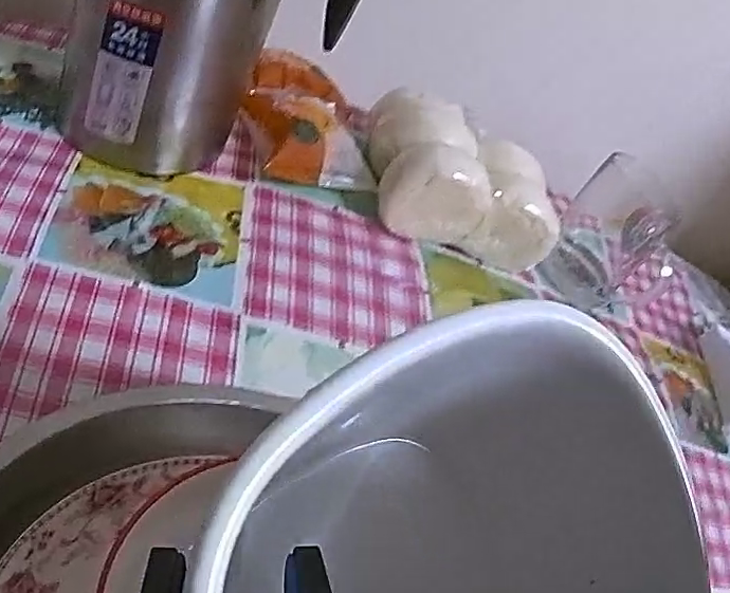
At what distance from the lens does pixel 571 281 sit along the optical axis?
0.541 metres

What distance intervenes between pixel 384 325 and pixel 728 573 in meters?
0.337

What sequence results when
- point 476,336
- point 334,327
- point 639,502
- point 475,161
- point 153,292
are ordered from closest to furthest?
point 476,336
point 639,502
point 153,292
point 334,327
point 475,161

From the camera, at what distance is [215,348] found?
0.337 metres

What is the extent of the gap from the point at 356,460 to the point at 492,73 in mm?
548

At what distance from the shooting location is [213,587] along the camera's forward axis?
0.257 feet

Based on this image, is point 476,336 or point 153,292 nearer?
point 476,336

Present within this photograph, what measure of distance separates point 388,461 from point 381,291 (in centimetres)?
28.2

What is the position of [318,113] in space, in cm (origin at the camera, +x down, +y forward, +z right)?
(-13.5, 46.6, -3.0)

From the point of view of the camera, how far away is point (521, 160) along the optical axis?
0.500 meters

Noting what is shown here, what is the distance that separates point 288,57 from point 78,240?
0.862 ft

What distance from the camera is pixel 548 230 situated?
0.480m

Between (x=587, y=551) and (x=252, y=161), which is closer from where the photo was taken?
(x=587, y=551)

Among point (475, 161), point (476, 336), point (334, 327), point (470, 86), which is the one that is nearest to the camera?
point (476, 336)

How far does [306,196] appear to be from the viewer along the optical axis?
0.461 metres

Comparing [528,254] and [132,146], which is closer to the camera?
[132,146]

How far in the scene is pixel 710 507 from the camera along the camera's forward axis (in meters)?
0.458

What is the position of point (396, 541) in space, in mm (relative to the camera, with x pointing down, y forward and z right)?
(57, 144, 9)

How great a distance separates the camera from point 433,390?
0.129 metres

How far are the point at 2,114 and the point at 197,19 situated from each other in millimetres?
164

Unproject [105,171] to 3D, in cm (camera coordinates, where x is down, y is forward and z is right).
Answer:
(-8.6, 39.4, -16.5)

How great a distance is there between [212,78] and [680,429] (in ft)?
1.462

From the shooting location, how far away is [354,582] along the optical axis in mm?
139
